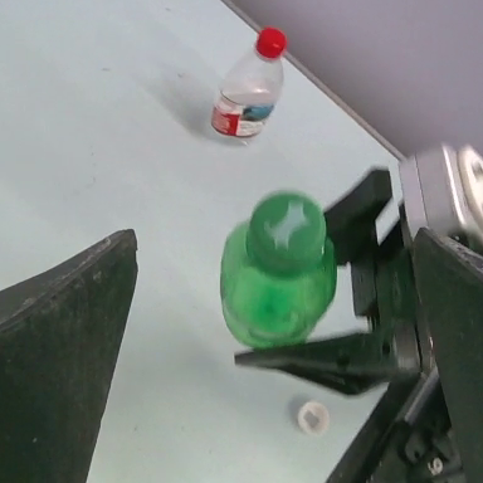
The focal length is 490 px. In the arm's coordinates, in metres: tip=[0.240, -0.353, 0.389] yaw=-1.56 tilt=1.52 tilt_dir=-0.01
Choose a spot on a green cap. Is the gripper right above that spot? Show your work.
Green cap: at (286, 237)
Where the gripper would land: (142, 440)
Error right in the image: about 0.013 m
Error up in the image: about 0.018 m
Image right, in the arm's axes = (cos(yaw), sin(yaw)) = (cos(-1.56), sin(-1.56)) = (0.011, -1.000)
Image up, in the arm's axes = (-sin(yaw), cos(yaw)) = (1.000, 0.011)
Move = error right * image right + error up * image up = 0.013 * (0.011, -1.000) + 0.018 * (1.000, 0.011) = (0.018, -0.013) m
New position = tip + move = (0.240, -0.353) + (0.018, -0.013) = (0.258, -0.366) m
Distance to move = sqrt(0.018^2 + (-0.013)^2) = 0.022 m
Lined up (within 0.02 m)? 0.022 >= 0.02, so no
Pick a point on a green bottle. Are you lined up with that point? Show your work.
Green bottle: at (278, 263)
Where the gripper would land: (142, 440)
Error right in the image: about 0.014 m
Error up in the image: about 0.013 m
Image right, in the arm's axes = (cos(yaw), sin(yaw)) = (cos(-1.56), sin(-1.56)) = (0.011, -1.000)
Image up, in the arm's axes = (-sin(yaw), cos(yaw)) = (1.000, 0.011)
Move = error right * image right + error up * image up = 0.014 * (0.011, -1.000) + 0.013 * (1.000, 0.011) = (0.013, -0.014) m
New position = tip + move = (0.240, -0.353) + (0.013, -0.014) = (0.253, -0.367) m
Distance to move = sqrt(0.013^2 + (-0.014)^2) = 0.019 m
Lined up (within 0.02 m)? 0.019 < 0.02, so yes
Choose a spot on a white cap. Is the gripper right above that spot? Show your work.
White cap: at (315, 416)
Where the gripper would land: (142, 440)
Error right in the image: about 0.166 m
Error up in the image: about 0.029 m
Image right, in the arm's axes = (cos(yaw), sin(yaw)) = (cos(-1.56), sin(-1.56)) = (0.011, -1.000)
Image up, in the arm's axes = (-sin(yaw), cos(yaw)) = (1.000, 0.011)
Move = error right * image right + error up * image up = 0.166 * (0.011, -1.000) + 0.029 * (1.000, 0.011) = (0.031, -0.166) m
New position = tip + move = (0.240, -0.353) + (0.031, -0.166) = (0.271, -0.519) m
Distance to move = sqrt(0.031^2 + (-0.166)^2) = 0.169 m
Lined up (within 0.02 m)? 0.169 >= 0.02, so no
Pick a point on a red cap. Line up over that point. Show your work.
Red cap: at (272, 42)
Where the gripper would land: (142, 440)
Error right in the image: about 0.060 m
Error up in the image: about 0.359 m
Image right, in the arm's axes = (cos(yaw), sin(yaw)) = (cos(-1.56), sin(-1.56)) = (0.011, -1.000)
Image up, in the arm's axes = (-sin(yaw), cos(yaw)) = (1.000, 0.011)
Move = error right * image right + error up * image up = 0.060 * (0.011, -1.000) + 0.359 * (1.000, 0.011) = (0.360, -0.056) m
New position = tip + move = (0.240, -0.353) + (0.360, -0.056) = (0.600, -0.409) m
Distance to move = sqrt(0.360^2 + (-0.056)^2) = 0.364 m
Already lined up (within 0.02 m)? 0.364 >= 0.02, so no
